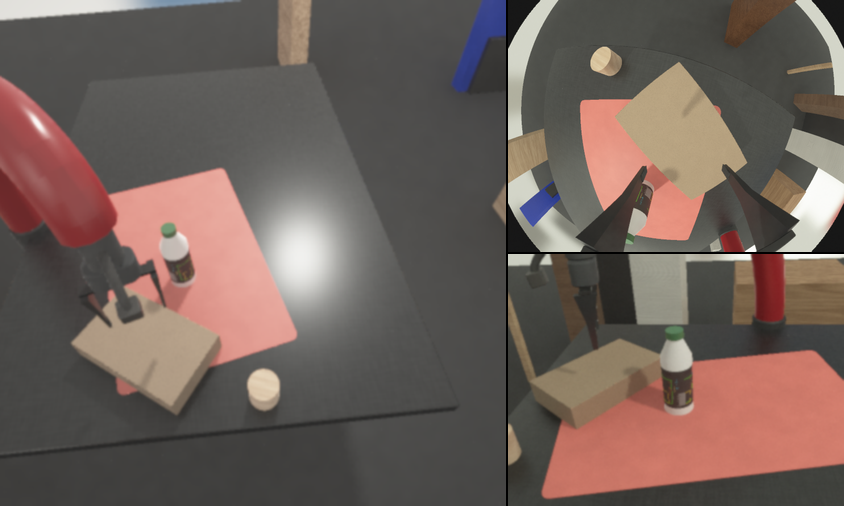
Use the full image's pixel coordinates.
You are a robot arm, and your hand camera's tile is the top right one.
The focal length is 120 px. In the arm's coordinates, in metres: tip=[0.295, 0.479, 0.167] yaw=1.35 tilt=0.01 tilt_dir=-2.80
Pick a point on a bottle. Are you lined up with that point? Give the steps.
Bottle: pixel (640, 211)
Where the gripper would land: (682, 147)
Error right in the picture ≈ -0.077 m
Error up in the picture ≈ -0.115 m
Picture right, in the arm's axes = (cos(yaw), sin(yaw)) = (cos(1.35), sin(1.35)) = (0.219, 0.976)
Picture up, in the arm's axes = (-sin(yaw), cos(yaw)) = (-0.976, 0.219)
Move = error right · picture right + error up · picture up = -0.077 · (0.219, 0.976) + (-0.115) · (-0.976, 0.219) = (0.095, -0.100) m
Goal = tip + move = (0.295, 0.479) + (0.095, -0.100) = (0.390, 0.379) m
Distance to move = √(0.095² + (-0.100)²) = 0.138 m
Lined up (within 0.02 m)? 0.138 ≥ 0.02, so no
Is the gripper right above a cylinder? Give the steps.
Cylinder: pixel (605, 61)
Where the gripper would land: (682, 147)
Error right in the picture ≈ -0.138 m
Error up in the picture ≈ 0.158 m
Picture right, in the arm's axes = (cos(yaw), sin(yaw)) = (cos(1.35), sin(1.35)) = (0.219, 0.976)
Picture up, in the arm's axes = (-sin(yaw), cos(yaw)) = (-0.976, 0.219)
Move = error right · picture right + error up · picture up = -0.138 · (0.219, 0.976) + 0.158 · (-0.976, 0.219) = (-0.184, -0.100) m
Goal = tip + move = (0.295, 0.479) + (-0.184, -0.100) = (0.111, 0.379) m
Distance to move = √((-0.184)² + (-0.100)²) = 0.209 m
Lined up (within 0.02 m)? 0.209 ≥ 0.02, so no
